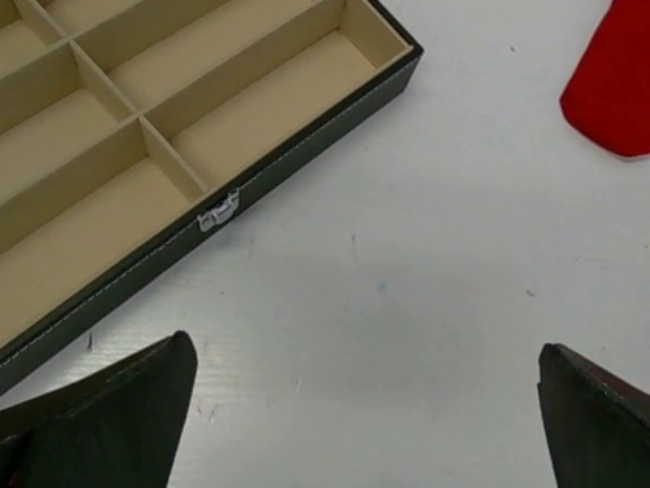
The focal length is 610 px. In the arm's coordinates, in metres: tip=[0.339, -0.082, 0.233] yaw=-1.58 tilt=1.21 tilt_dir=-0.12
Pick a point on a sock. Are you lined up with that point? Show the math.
Sock: pixel (622, 85)
Going straight down, the gripper lands at: (277, 423)
Offset right in the picture ≈ 0.250 m
Offset up in the picture ≈ 0.265 m
Picture right, in the arm's axes = (cos(yaw), sin(yaw)) = (cos(-1.58), sin(-1.58)) = (-0.009, -1.000)
Picture up, in the arm's axes = (-sin(yaw), cos(yaw)) = (1.000, -0.009)
Move = offset right × picture right + offset up × picture up = 0.250 × (-0.009, -1.000) + 0.265 × (1.000, -0.009) = (0.263, -0.252) m
Target = tip + move = (0.339, -0.082) + (0.263, -0.252) = (0.602, -0.334) m
Distance to move = √(0.263² + (-0.252)²) = 0.364 m
Lined up (within 0.02 m)? 0.364 ≥ 0.02, so no
